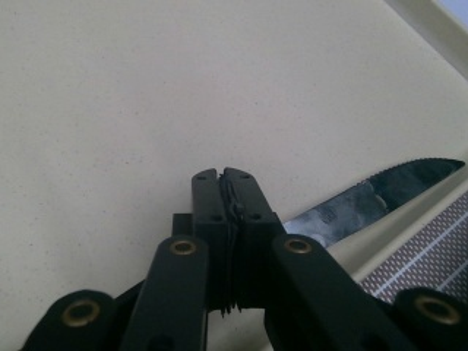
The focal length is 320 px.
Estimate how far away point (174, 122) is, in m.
0.13
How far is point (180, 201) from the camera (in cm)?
11.4
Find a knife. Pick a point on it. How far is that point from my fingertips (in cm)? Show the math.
Where the fingertips would meet: pixel (217, 194), depth ≈ 11.2 cm
Knife: pixel (372, 199), depth ≈ 12.3 cm
Forward = object depth - fingertip depth = 12.3 - 11.2 = 1.1 cm
Right of the fingertips ≈ 6.1 cm
Down from the fingertips ≈ 0.3 cm
Straight-line distance = √(forward² + right² + down²) = √(1.1² + 6.1² + 0.3²) = 6.2 cm
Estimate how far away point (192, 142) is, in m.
0.12
